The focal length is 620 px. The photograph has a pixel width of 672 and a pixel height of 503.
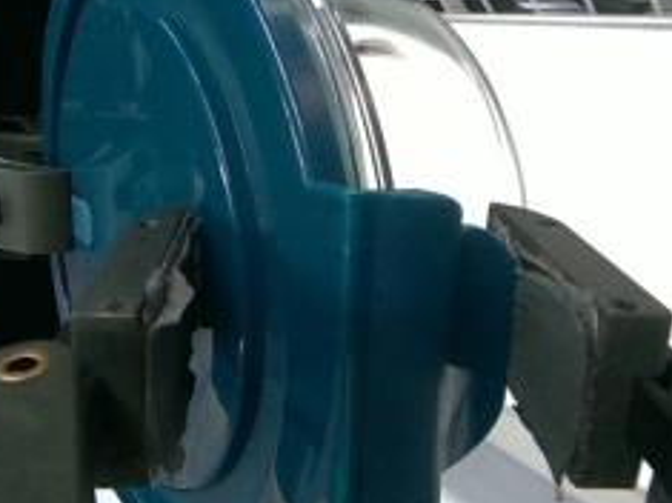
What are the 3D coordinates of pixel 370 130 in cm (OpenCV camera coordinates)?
(0.4, -1.6, 8.3)

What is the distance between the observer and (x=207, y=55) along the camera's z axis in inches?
3.63

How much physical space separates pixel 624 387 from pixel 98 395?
0.188 feet

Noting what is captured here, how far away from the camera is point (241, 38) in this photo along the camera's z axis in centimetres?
8.3

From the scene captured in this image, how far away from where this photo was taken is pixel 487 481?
15.32 inches

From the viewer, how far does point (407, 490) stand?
3.23 inches

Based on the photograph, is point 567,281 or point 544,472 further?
point 544,472

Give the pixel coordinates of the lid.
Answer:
(170, 90)

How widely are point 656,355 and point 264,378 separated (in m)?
0.050

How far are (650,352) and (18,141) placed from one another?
21.7cm

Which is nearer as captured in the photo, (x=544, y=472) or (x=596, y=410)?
(x=596, y=410)

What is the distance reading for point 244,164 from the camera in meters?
0.087

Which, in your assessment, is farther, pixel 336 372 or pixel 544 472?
pixel 544 472

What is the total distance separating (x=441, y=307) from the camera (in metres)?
0.079

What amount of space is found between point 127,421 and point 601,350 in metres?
0.052

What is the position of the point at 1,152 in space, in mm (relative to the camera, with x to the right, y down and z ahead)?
(-122, -36, 216)

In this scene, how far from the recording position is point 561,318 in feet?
0.251

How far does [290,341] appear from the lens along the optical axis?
3.29 inches
